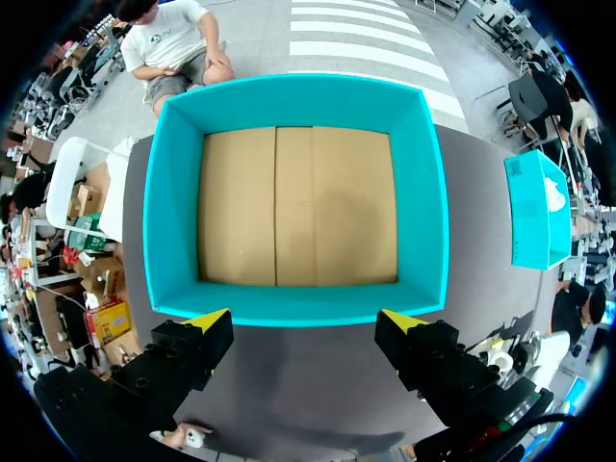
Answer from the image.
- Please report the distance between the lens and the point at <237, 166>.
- Roughly 330 millimeters.
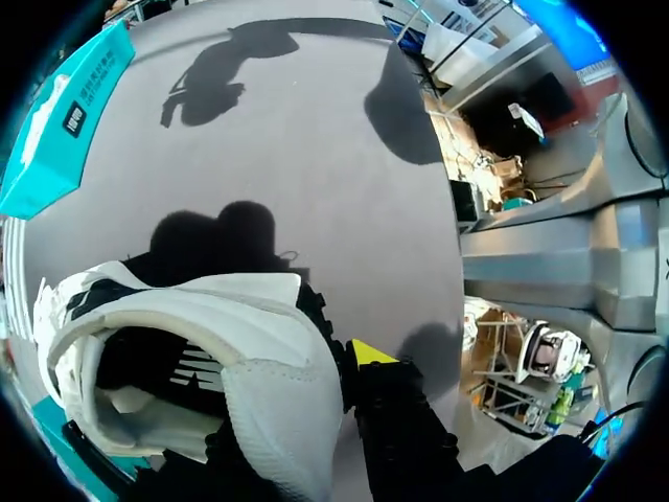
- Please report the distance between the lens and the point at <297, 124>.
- Roughly 264 millimeters.
